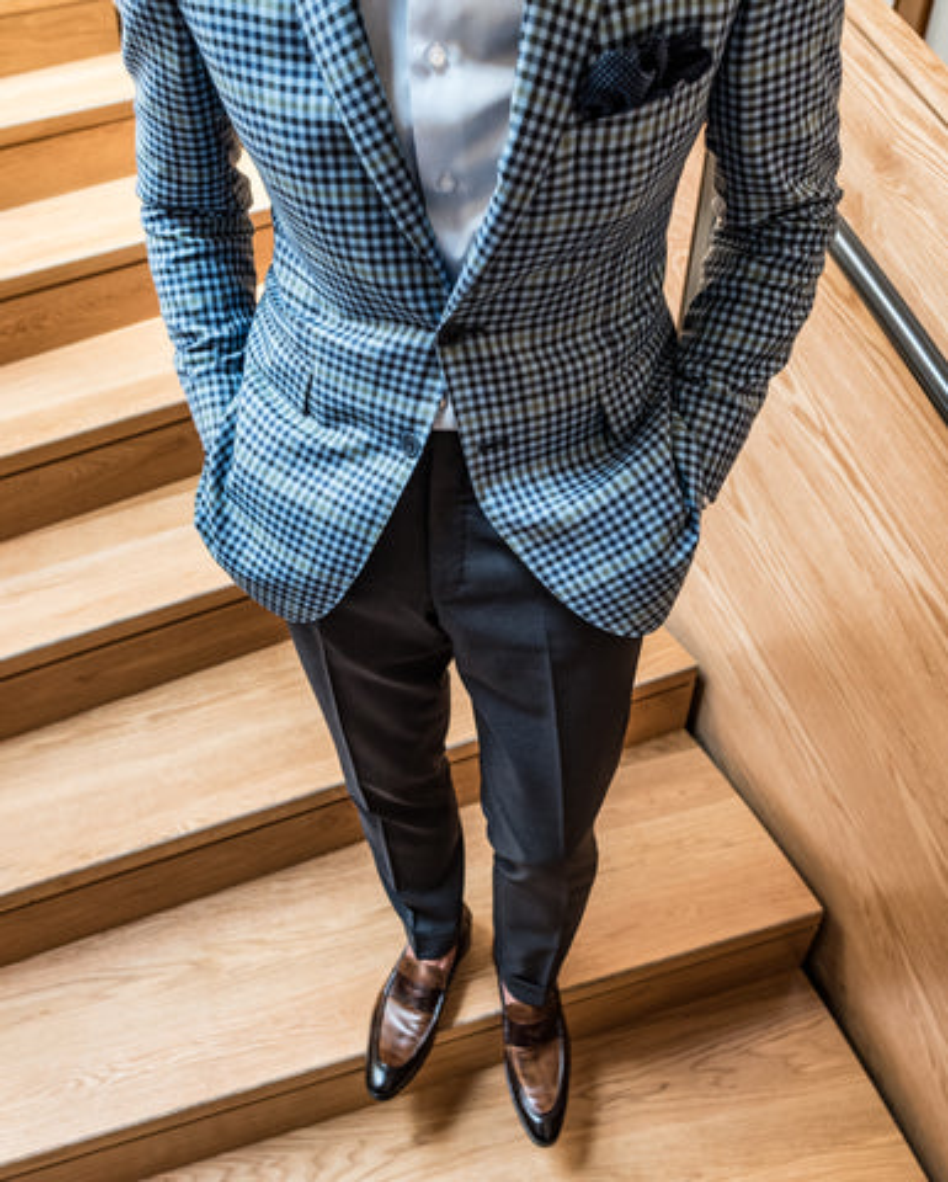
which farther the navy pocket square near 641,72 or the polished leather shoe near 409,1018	The polished leather shoe.
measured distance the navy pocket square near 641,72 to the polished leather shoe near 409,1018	118.1 cm.
